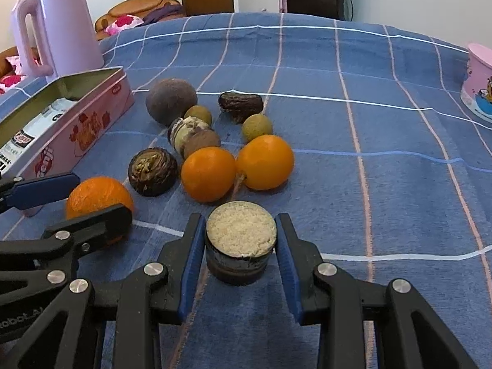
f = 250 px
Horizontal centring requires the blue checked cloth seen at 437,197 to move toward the left.
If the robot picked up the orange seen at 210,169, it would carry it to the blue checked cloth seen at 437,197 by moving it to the right in the frame.
